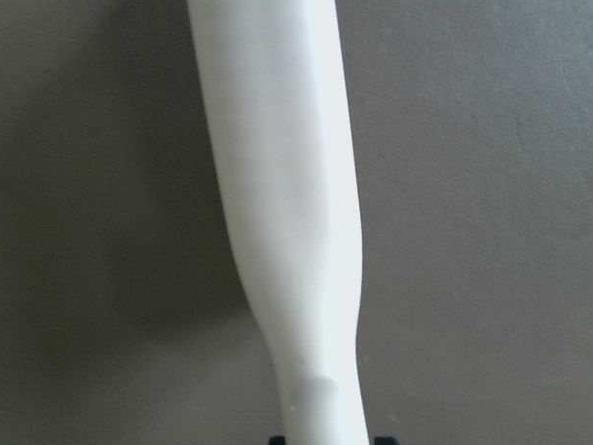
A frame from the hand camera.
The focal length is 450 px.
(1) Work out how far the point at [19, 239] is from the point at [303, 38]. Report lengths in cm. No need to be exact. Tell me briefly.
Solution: The straight-line distance between the point at [19, 239] and the point at [303, 38] is 15 cm.
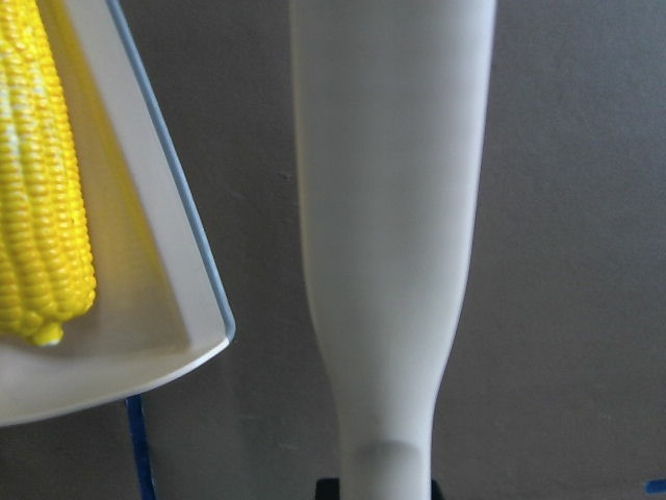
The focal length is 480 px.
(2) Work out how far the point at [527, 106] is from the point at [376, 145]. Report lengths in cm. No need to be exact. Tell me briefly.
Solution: The straight-line distance between the point at [527, 106] and the point at [376, 145] is 19 cm.
